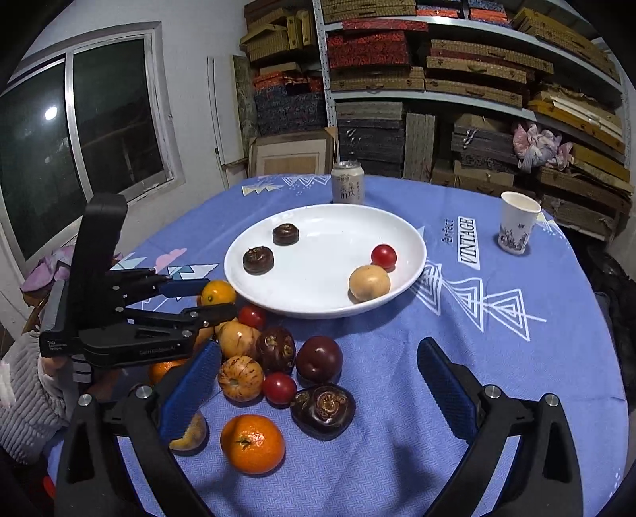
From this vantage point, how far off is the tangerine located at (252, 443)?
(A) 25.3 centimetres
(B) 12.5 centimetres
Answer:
B
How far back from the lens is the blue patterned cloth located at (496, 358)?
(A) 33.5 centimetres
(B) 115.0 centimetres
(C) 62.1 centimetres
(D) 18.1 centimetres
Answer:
D
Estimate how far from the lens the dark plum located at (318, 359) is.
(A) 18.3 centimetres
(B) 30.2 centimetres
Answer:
A
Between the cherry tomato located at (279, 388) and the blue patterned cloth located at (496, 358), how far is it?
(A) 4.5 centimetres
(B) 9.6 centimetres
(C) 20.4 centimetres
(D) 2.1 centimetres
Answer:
C
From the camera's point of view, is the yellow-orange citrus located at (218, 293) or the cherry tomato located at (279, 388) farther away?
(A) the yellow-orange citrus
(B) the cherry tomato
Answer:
A
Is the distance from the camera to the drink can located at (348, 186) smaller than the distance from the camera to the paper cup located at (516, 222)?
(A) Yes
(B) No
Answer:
B
